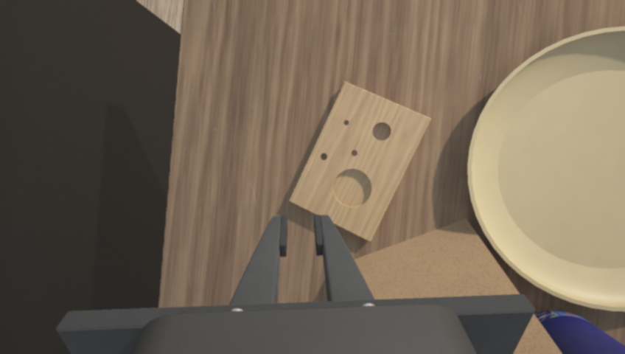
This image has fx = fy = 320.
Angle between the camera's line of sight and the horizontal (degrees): 81°
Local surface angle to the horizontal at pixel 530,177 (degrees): 0°
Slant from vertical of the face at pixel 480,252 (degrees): 39°
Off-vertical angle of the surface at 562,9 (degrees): 90°
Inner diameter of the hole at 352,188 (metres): 0.03 meters
